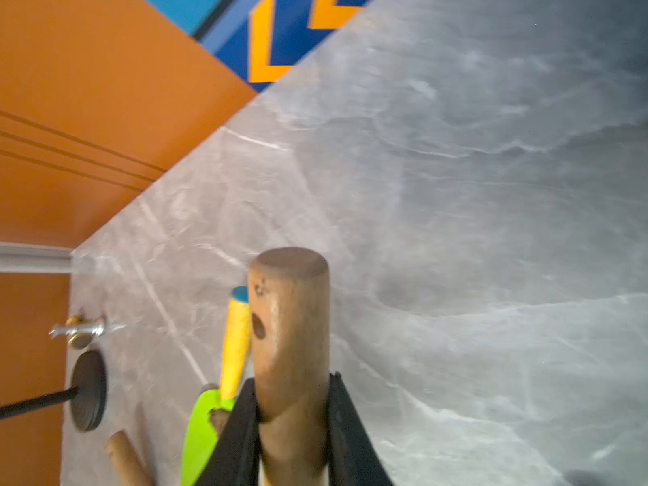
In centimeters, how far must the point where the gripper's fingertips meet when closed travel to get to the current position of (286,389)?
2.7

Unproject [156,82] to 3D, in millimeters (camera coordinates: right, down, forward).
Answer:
(-178, -159, 267)

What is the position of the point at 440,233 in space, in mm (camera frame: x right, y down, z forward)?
(75, -6, 188)

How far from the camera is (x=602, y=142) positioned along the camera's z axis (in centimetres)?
15.6

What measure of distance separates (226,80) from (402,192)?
22.9 cm

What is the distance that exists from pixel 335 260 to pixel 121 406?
1.299ft

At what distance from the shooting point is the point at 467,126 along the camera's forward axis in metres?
0.187

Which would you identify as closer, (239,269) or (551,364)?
(551,364)

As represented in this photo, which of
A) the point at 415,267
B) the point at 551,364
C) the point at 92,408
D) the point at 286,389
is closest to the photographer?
the point at 286,389

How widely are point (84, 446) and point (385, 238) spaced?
579mm

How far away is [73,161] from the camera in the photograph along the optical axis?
33.5 centimetres

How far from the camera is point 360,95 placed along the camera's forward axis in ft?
0.751

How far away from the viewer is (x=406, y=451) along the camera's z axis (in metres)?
0.184

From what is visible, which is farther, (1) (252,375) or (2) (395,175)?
(1) (252,375)

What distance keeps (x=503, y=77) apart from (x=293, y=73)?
0.180 metres

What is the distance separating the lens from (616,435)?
14.3cm

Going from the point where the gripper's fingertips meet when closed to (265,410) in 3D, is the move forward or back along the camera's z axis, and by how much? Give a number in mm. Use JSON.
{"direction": "back", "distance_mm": 20}

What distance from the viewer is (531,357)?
160 millimetres

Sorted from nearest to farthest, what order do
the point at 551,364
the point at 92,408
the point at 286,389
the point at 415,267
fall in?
the point at 286,389 → the point at 551,364 → the point at 415,267 → the point at 92,408

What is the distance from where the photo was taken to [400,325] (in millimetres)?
194

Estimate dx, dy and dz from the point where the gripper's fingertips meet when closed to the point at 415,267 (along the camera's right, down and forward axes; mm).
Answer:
(71, -34, 98)

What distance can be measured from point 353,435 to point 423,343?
129 millimetres

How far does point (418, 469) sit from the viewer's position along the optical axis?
179 mm

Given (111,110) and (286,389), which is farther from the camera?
(111,110)

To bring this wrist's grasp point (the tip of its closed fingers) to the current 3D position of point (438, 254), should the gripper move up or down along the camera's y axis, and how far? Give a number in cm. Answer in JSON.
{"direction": "up", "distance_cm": 4.2}

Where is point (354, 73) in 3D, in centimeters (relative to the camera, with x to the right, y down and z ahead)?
(2.5, -13.5, 23.4)

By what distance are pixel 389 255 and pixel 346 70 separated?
156 mm
